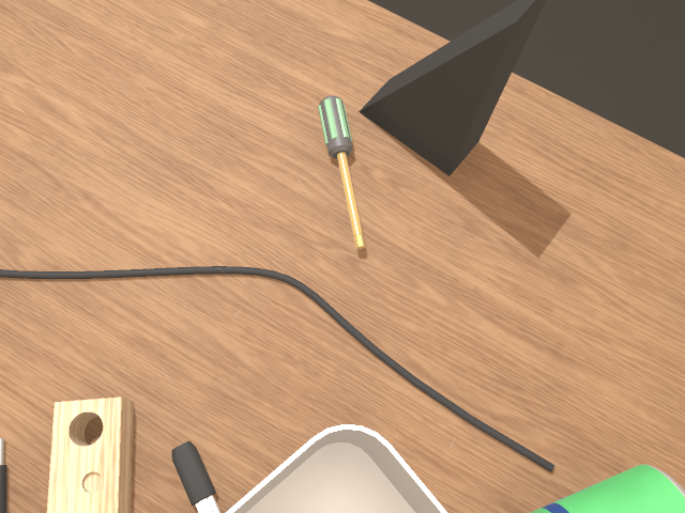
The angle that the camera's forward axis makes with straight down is 20°.
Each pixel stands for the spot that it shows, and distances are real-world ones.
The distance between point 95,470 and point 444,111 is 0.330 metres.
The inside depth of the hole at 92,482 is 0.003 metres.
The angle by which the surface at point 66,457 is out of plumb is 90°.
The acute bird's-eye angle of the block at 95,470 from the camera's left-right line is 85°.
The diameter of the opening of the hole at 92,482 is 0.012 metres.
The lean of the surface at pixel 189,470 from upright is 90°.
